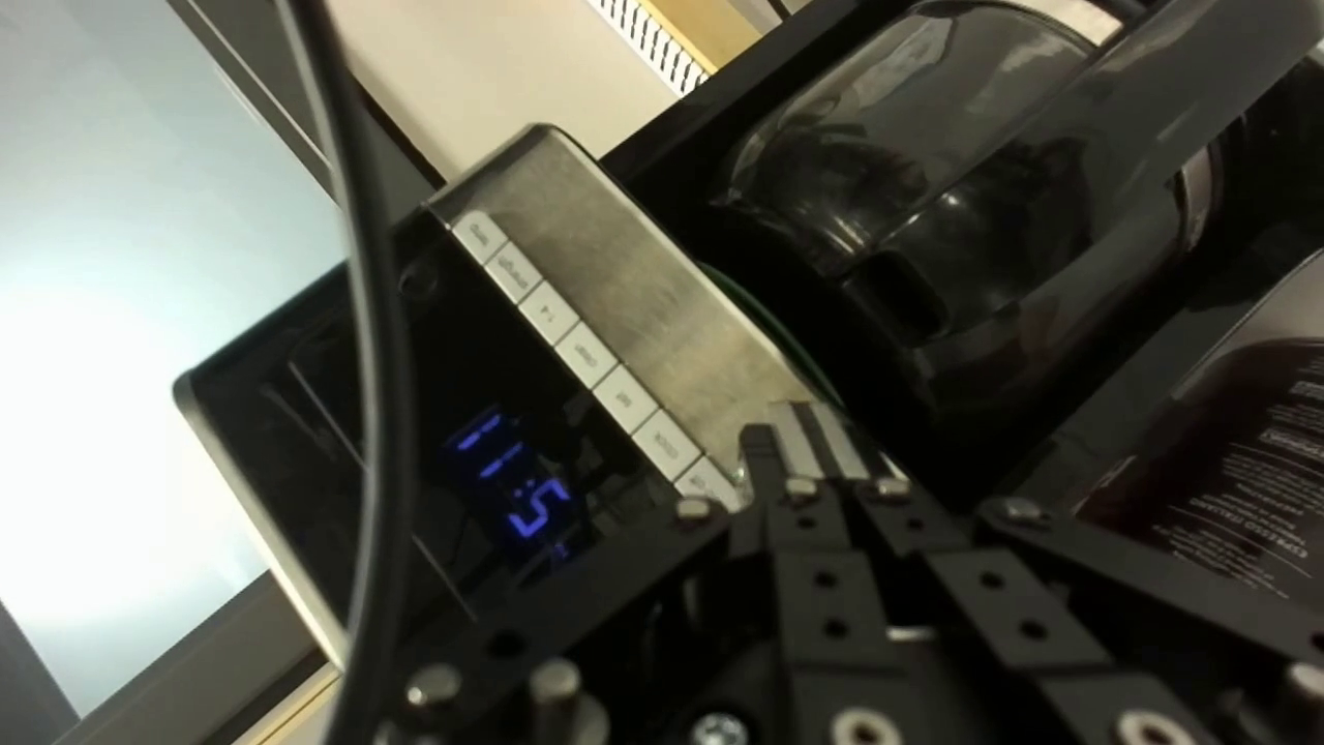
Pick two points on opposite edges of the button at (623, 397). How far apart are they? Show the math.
Actual span ≈ 1.5 cm
Edge pixels: (605, 378), (644, 420)
Apparent span = √((644 − 605)² + (420 − 378)²) = 57 px
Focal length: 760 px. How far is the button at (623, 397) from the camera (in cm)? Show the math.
Depth = focal length × actual span ÷ apparent span = 760 × 1.5 ÷ 57 = 20.0 cm
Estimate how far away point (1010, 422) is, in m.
0.250
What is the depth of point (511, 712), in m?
0.084
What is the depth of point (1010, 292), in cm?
16.7
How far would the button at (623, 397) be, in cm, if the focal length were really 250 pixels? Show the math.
Depth = focal length × actual span ÷ apparent span = 250 × 1.5 ÷ 57 = 6.6 cm
